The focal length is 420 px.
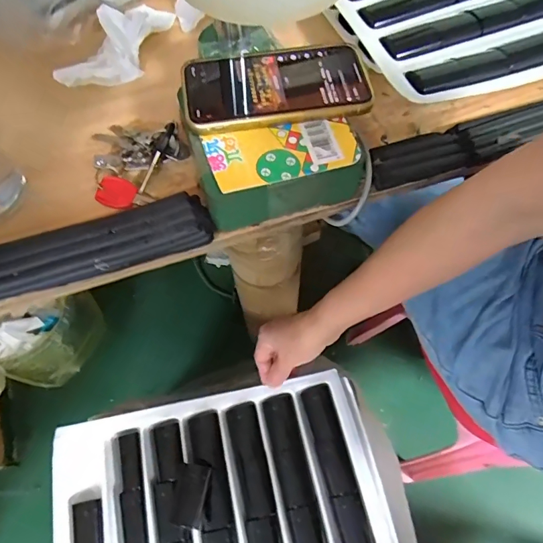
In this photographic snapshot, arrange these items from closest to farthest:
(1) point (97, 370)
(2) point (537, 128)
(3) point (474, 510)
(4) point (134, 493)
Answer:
1. (2) point (537, 128)
2. (4) point (134, 493)
3. (3) point (474, 510)
4. (1) point (97, 370)

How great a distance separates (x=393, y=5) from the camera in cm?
41.8

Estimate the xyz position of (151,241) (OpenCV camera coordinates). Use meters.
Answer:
(-0.092, -0.023, 0.319)

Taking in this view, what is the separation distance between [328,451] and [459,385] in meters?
0.162

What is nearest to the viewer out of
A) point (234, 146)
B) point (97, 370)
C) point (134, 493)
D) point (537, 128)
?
point (234, 146)

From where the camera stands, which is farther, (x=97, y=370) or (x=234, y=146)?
(x=97, y=370)

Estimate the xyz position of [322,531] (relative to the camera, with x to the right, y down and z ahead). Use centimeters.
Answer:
(5.3, 27.4, 44.1)

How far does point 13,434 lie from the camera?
0.940 meters

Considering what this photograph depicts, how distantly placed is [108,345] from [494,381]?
2.780ft

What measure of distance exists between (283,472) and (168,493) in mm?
125

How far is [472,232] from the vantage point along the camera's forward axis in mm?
297

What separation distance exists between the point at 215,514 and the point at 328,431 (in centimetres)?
15.0

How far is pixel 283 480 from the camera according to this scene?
1.514 feet

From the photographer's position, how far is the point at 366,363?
3.218 feet

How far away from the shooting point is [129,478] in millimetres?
454

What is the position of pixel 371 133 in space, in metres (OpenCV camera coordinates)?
(0.093, -0.129, 0.392)

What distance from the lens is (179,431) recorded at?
47.4 cm

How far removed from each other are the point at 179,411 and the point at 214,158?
303 mm

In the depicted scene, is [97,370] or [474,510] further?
[97,370]

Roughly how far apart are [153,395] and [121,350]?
0.132 metres

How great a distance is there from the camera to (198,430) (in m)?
0.475

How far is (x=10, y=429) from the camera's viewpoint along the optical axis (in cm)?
94.9

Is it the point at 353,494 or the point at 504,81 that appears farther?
the point at 353,494
